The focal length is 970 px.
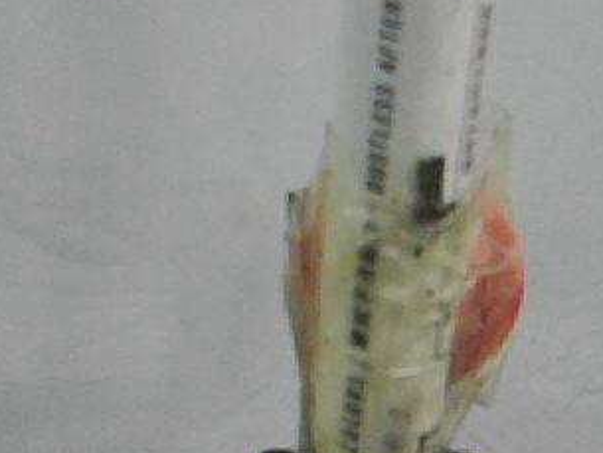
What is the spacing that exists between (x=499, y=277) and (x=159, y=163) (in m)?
0.06

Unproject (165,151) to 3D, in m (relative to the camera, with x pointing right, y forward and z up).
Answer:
(-0.021, 0.152, 0.012)

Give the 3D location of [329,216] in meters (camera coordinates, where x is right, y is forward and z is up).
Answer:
(0.003, 0.101, 0.001)

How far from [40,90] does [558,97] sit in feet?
0.28

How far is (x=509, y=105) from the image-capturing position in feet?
0.54

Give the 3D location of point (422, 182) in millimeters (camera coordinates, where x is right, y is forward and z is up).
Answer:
(12, 94, 4)

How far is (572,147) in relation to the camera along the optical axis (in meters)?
0.17

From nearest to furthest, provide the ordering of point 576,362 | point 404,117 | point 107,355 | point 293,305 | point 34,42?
point 404,117 < point 293,305 < point 34,42 < point 107,355 < point 576,362

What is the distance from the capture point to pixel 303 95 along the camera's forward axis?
155 mm

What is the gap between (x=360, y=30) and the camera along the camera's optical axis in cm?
9.1

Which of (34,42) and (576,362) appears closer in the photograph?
(34,42)

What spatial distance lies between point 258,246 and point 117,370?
0.103ft

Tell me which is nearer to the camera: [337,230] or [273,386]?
[337,230]

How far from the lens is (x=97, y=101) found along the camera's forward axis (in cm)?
14.7

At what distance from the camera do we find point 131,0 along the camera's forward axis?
0.14 m

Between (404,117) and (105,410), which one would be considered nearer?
(404,117)

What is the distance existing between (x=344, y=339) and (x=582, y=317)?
0.10 metres

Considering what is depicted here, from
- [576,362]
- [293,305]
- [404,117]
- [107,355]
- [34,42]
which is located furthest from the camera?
[576,362]

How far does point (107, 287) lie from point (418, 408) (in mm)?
69

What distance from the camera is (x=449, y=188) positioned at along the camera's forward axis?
9.6 cm

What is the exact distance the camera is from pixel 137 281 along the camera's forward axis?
0.524 feet

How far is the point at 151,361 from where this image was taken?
0.544 ft

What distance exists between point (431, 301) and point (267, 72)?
6.3 cm
